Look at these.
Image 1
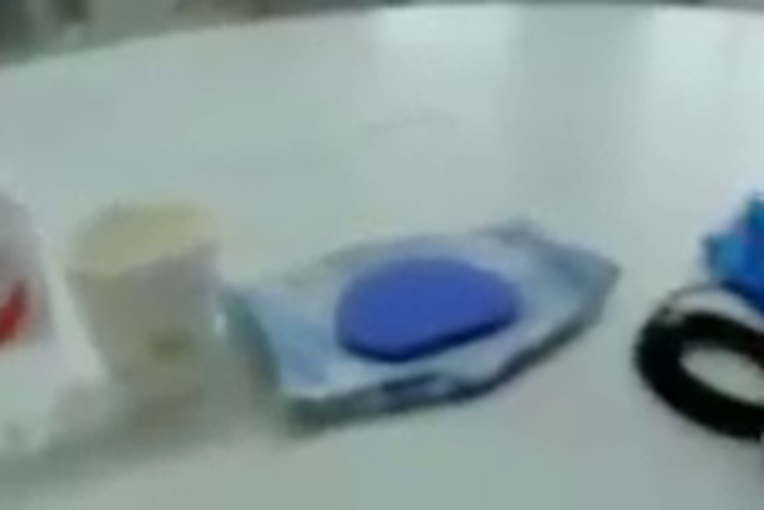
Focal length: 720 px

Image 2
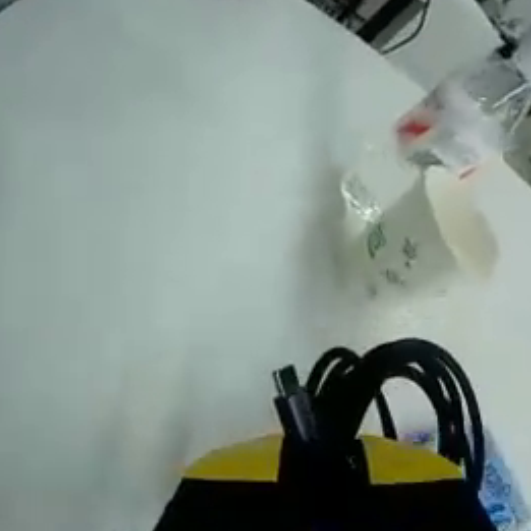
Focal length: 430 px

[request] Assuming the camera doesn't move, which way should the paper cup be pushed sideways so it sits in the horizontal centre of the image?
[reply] Left.
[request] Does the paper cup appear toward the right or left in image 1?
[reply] Left.
